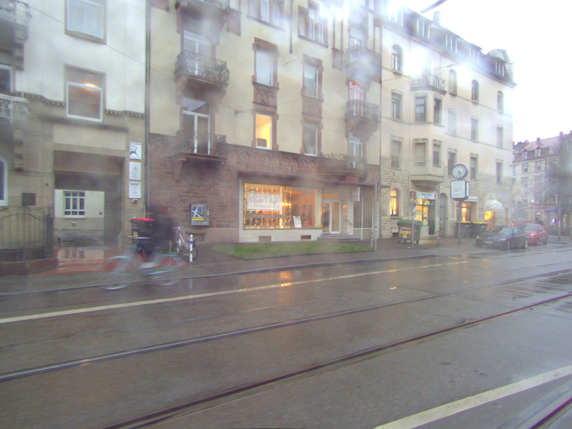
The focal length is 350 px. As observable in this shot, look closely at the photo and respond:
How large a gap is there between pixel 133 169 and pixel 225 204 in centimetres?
489

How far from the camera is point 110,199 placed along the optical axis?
2054cm

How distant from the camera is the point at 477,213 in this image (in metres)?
34.5

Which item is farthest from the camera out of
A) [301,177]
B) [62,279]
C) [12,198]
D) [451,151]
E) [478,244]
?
[451,151]

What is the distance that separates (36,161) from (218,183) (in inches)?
313

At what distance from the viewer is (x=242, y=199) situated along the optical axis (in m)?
19.1

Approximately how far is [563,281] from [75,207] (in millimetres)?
37592

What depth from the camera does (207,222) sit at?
58.1 ft

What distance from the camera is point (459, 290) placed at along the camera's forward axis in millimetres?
7586

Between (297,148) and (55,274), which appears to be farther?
(297,148)

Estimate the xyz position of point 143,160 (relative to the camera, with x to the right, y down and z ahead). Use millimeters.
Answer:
(-6560, -2402, 15919)

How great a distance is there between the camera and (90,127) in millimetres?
14414

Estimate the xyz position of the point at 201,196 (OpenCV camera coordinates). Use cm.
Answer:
(-430, -86, 1757)

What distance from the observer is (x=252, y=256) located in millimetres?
12623

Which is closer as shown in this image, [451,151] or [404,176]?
[404,176]

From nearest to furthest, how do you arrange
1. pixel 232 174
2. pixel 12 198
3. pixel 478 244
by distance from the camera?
pixel 12 198
pixel 232 174
pixel 478 244

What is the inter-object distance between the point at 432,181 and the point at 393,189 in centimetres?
373

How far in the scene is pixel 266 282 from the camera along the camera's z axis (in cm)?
1969

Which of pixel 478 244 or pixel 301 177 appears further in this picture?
pixel 478 244

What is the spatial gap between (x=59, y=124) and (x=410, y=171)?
23.3m

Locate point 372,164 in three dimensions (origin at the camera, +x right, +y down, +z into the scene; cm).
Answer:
(613, -342, 2538)

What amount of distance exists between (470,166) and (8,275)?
1429 inches

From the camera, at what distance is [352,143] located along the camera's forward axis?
2449 centimetres
